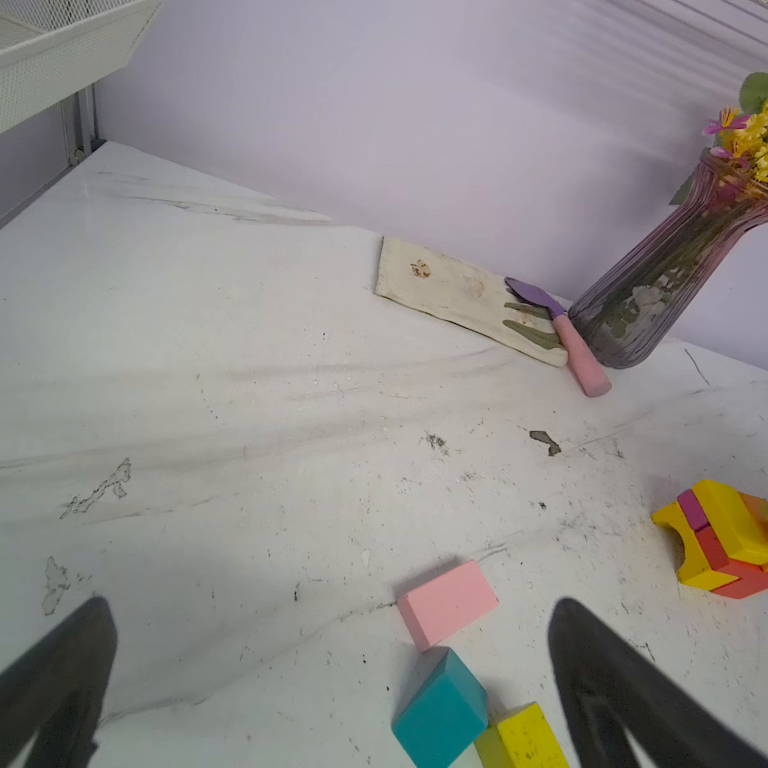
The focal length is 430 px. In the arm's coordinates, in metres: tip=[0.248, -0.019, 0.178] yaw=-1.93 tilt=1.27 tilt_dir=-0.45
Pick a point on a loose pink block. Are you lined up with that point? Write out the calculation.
Loose pink block: at (447, 601)
Going straight down, the gripper lands at: (234, 748)
Offset right in the picture ~ 0.118 m
Offset up in the picture ~ 0.068 m
Picture right, in the arm's axes = (cos(yaw), sin(yaw)) = (cos(-1.93), sin(-1.93)) = (-0.352, -0.936)
Picture up, in the arm's axes = (-sin(yaw), cos(yaw)) = (0.936, -0.352)
Move = offset right * picture right + offset up * picture up = 0.118 * (-0.352, -0.936) + 0.068 * (0.936, -0.352) = (0.022, -0.134) m
Target = tip + move = (0.248, -0.019) + (0.022, -0.134) = (0.270, -0.153) m
Distance to move = sqrt(0.022**2 + (-0.134)**2) = 0.136 m
Lined up (within 0.02 m)? 0.136 >= 0.02, so no
